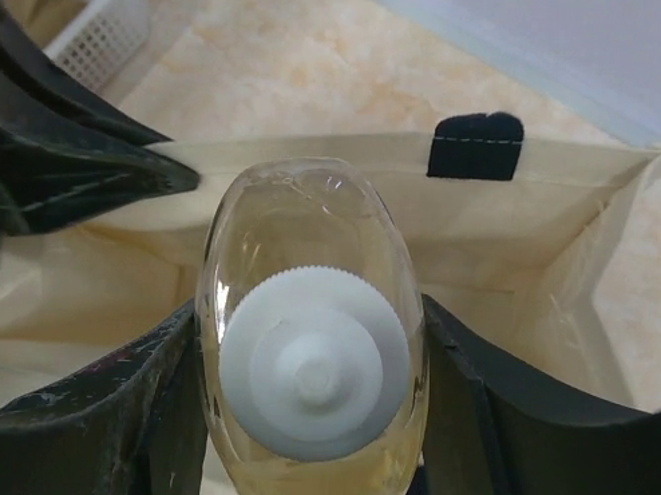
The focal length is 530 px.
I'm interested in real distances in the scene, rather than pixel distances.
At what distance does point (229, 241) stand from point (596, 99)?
0.47m

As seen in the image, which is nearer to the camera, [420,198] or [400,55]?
[420,198]

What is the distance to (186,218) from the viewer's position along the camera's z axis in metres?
0.28

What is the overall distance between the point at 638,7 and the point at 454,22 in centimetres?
17.8

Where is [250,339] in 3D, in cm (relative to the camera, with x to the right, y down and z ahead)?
(-1.5, 1.7, 9.8)

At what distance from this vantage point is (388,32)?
0.53 metres

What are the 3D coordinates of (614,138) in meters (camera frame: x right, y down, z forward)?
(0.259, -0.100, 0.470)

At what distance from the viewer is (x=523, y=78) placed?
496 millimetres

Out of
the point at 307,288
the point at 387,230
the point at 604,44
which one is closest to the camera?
the point at 307,288

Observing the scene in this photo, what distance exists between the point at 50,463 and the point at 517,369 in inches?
2.79

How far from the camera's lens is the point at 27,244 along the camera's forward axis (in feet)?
0.80

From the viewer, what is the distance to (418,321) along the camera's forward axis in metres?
0.13

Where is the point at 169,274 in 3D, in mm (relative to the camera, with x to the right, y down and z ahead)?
(-113, 19, 367)

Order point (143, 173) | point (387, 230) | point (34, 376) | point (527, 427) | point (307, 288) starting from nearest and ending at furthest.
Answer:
point (527, 427)
point (307, 288)
point (387, 230)
point (143, 173)
point (34, 376)

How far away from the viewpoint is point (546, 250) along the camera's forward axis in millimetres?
293

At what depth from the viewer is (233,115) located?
532mm

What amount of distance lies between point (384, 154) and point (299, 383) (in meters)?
0.17

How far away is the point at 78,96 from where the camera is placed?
211 mm

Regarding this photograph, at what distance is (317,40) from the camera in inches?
21.30

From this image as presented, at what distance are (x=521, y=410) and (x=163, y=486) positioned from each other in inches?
2.34

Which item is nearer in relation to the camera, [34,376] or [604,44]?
[34,376]

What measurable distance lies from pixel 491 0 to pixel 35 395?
1.711 ft

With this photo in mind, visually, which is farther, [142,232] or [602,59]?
[602,59]
